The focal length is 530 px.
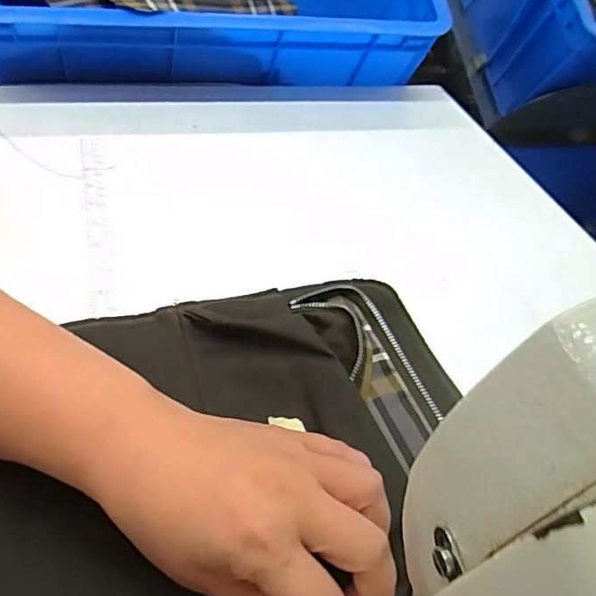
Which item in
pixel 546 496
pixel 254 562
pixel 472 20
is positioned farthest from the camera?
pixel 472 20

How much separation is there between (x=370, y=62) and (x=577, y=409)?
2.084 feet

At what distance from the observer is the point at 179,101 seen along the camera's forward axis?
22.68 inches

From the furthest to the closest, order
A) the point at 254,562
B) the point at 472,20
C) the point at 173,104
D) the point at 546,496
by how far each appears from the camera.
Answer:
the point at 472,20 > the point at 173,104 > the point at 254,562 > the point at 546,496

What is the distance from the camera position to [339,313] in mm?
373

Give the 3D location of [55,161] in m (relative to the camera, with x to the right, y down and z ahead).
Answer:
(-0.228, -0.128, 0.488)

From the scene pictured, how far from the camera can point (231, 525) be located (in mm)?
215

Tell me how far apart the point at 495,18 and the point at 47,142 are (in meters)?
0.760

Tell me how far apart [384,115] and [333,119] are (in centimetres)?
7.1

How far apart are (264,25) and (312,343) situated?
1.273 ft

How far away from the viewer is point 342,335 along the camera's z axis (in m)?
0.359

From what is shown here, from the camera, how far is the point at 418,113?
2.110 feet

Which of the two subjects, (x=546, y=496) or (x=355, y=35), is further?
(x=355, y=35)

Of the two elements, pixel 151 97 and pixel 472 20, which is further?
pixel 472 20

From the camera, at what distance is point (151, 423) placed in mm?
246

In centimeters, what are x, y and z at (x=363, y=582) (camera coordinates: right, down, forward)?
(2.7, 12.1, 22.5)

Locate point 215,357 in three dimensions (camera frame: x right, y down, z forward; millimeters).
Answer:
(-53, 38, 338)

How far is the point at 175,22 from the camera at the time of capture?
527 millimetres

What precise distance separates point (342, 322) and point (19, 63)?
0.433 metres

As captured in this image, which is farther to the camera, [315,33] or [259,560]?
[315,33]

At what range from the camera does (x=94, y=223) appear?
1.364ft

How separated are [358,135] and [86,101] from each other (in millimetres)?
292

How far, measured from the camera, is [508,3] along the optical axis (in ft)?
2.815
